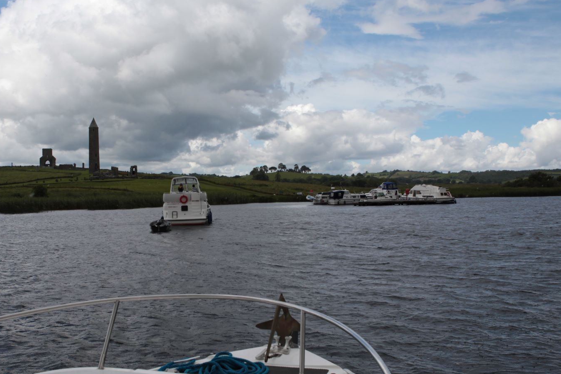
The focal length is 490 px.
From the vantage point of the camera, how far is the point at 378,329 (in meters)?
13.7

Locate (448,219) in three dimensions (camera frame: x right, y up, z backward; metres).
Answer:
(20.05, -3.99, -61.35)

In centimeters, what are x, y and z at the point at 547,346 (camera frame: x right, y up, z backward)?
(645, -390, -1249)

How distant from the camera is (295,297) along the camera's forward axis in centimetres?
1818

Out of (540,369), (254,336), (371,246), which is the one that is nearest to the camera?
(540,369)

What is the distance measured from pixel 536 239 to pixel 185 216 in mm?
32077

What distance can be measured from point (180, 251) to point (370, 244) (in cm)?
1337

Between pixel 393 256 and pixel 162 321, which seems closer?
pixel 162 321

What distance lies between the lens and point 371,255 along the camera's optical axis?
29.5m

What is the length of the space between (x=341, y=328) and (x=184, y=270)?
69.7 feet

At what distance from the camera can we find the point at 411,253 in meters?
29.9

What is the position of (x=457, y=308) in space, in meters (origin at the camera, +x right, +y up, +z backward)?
(5.67, -3.93, -16.31)

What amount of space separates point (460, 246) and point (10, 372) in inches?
1145

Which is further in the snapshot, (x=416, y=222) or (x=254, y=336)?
(x=416, y=222)

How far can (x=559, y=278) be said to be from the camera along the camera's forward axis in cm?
2181

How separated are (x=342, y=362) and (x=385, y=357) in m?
1.12

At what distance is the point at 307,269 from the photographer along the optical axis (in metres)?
24.6

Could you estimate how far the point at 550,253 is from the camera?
29.2 metres

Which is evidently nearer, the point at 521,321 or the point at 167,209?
the point at 521,321

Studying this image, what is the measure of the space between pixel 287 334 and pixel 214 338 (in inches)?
244

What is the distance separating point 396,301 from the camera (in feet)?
56.6

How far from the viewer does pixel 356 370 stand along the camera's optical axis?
34.4ft

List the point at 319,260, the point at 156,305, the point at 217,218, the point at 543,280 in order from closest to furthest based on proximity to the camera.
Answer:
the point at 156,305 → the point at 543,280 → the point at 319,260 → the point at 217,218
